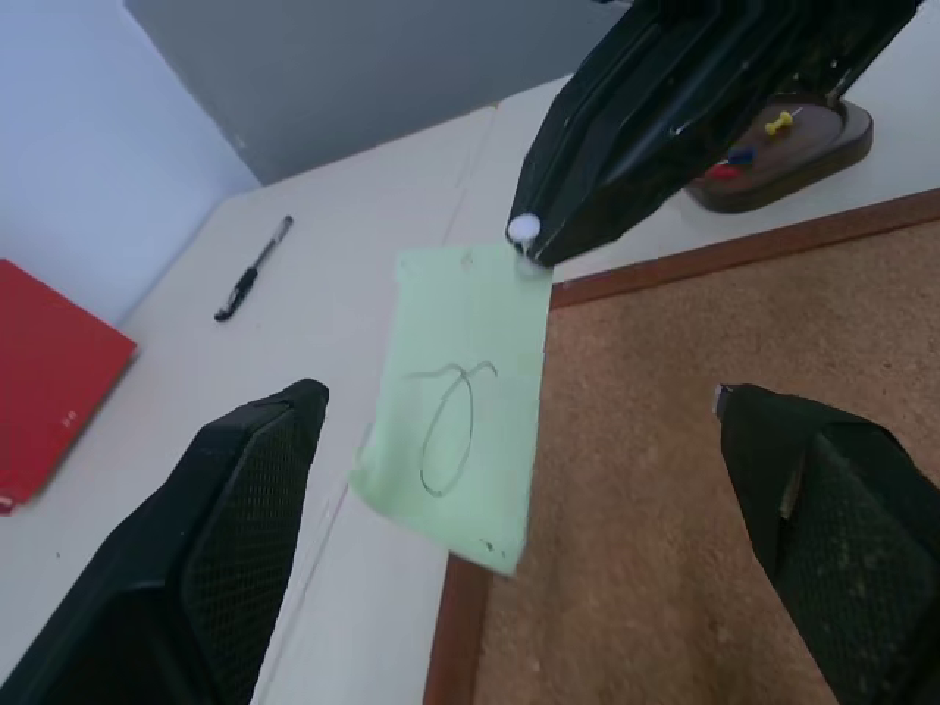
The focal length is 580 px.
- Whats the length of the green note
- 2.7 inches
